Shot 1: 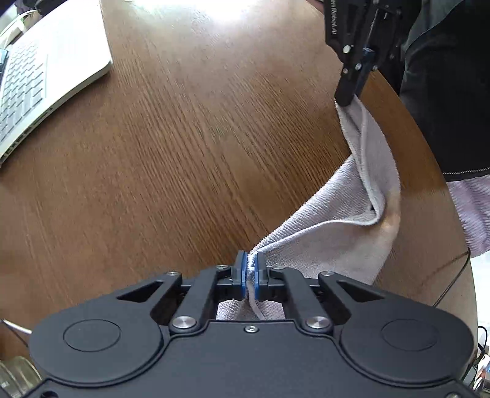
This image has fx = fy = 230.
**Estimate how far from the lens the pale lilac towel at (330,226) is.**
19.8 cm

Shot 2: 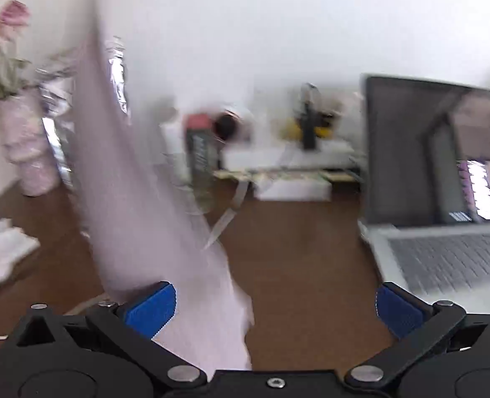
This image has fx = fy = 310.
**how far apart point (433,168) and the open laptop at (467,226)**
9.9 cm

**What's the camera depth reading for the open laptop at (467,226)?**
36.5 cm

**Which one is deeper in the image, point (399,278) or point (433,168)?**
point (433,168)

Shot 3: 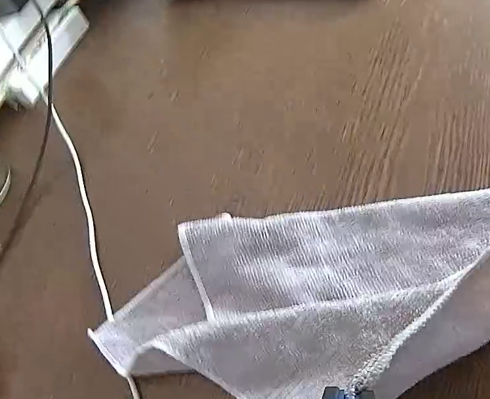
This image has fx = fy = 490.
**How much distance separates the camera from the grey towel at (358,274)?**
30.1 cm

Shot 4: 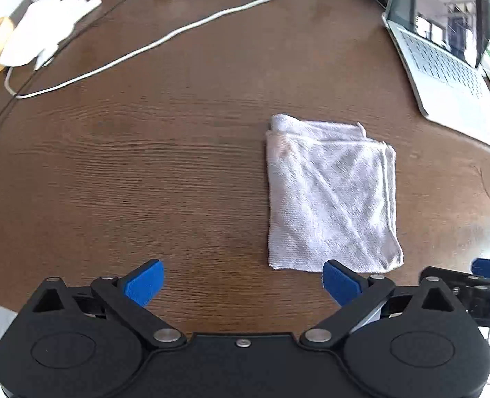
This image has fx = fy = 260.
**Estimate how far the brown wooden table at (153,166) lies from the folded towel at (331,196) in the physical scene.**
19.0 cm

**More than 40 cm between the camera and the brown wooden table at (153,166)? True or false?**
false

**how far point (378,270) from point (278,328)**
12.8 cm

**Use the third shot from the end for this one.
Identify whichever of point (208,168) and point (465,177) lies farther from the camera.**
point (208,168)

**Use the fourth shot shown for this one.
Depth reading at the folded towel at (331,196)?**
27.2 cm

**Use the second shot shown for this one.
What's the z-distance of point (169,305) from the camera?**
12.9 cm

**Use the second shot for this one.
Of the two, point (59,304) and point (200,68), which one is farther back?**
point (200,68)

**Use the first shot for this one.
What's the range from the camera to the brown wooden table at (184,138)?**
22.3 cm

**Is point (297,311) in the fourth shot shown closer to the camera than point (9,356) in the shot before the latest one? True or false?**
true

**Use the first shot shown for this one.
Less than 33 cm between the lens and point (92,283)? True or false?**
true

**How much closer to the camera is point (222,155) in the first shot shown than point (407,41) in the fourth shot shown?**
13.5 cm

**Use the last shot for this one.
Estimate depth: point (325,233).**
26.0 cm

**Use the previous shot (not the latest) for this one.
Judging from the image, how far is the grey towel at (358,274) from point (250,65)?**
21.9 cm

